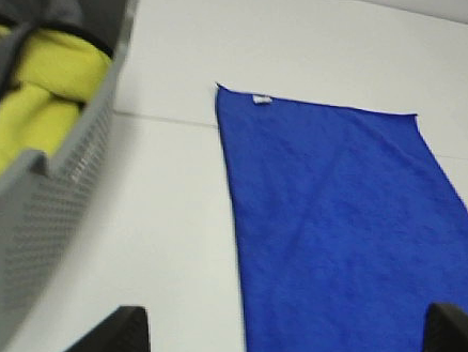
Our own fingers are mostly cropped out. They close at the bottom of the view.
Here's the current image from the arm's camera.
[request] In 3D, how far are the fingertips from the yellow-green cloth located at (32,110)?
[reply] 388 millimetres
